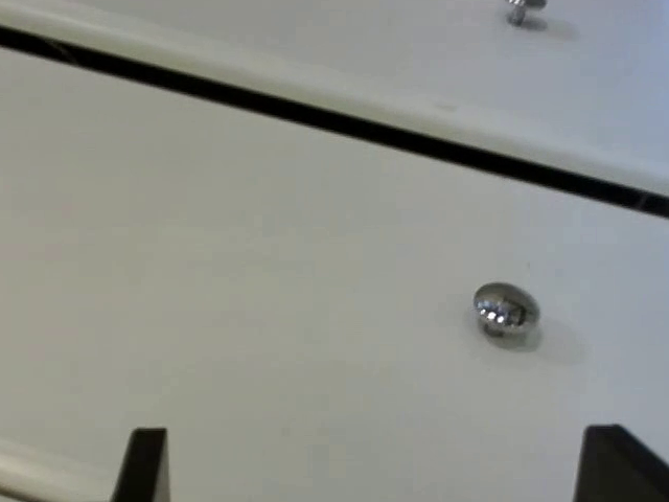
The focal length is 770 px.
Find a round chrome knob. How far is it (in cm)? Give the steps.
Position in the image: (505, 303)
Opposite edges: (475, 310), (539, 310)
Apparent span = 539 - 475 = 64 px
Actual span ≈ 3.0 cm
Depth = focal length × actual span / apparent span = 770 × 3.0 / 64 = 36.1 cm
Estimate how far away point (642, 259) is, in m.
0.422
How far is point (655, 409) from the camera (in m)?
0.350
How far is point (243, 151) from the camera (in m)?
0.436
